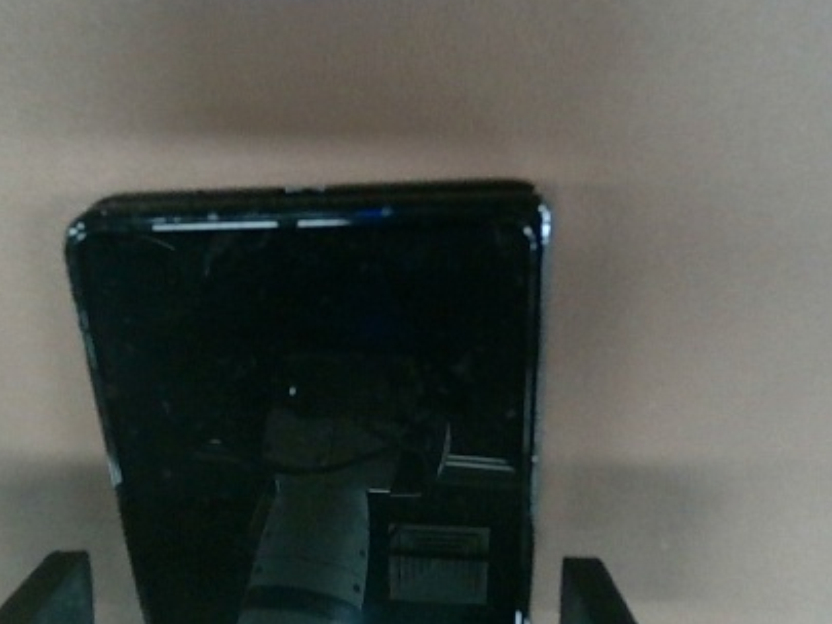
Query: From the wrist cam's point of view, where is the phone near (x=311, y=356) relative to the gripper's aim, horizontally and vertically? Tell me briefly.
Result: It needs 0.1 cm to the left and 5.3 cm up.
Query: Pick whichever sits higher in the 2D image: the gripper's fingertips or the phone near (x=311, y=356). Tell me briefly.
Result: The phone near (x=311, y=356) is higher in the 2D image.
